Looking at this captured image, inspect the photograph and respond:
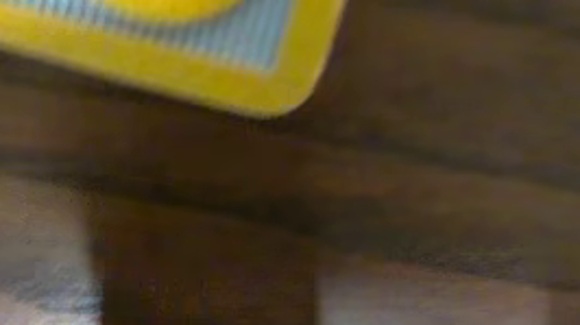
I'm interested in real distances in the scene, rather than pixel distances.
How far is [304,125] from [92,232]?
0.03m

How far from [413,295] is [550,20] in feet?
0.12

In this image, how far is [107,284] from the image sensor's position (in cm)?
9.0

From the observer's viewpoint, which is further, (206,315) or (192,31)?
(206,315)

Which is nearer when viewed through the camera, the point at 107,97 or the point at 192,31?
the point at 192,31

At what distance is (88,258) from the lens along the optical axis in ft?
0.29

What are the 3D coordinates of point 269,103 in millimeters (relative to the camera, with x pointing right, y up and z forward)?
(-2, 5, 56)

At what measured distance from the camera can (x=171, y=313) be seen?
9.1 cm

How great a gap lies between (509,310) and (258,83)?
0.06 metres

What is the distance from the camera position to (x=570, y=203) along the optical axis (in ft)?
0.31

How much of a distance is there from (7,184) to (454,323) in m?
0.06

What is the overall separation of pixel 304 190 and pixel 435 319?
1.01 inches

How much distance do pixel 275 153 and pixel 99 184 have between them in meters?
0.02

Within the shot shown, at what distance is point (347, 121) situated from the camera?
0.09 m

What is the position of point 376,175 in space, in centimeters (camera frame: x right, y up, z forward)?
(1.1, -0.2, 9.0)

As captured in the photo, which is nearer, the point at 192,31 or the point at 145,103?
the point at 192,31

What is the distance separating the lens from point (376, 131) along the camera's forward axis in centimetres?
8.8

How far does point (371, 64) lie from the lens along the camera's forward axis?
0.09 m

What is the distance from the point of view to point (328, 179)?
0.09 meters

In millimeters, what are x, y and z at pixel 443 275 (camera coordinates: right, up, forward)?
(20, -15, 94)

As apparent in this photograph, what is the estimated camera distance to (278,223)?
0.295 ft
